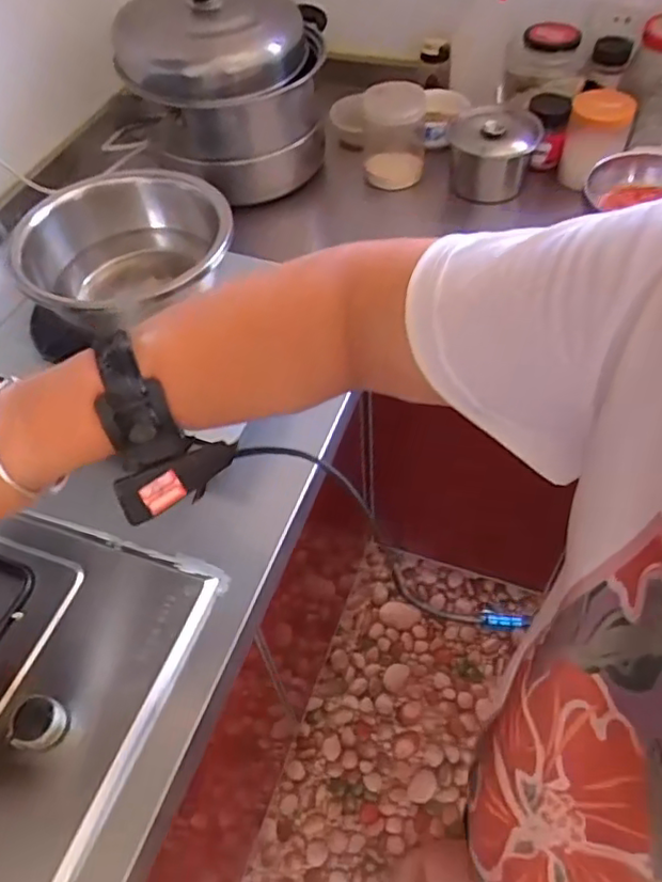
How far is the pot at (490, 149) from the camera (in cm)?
98.1
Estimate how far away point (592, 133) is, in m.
0.915
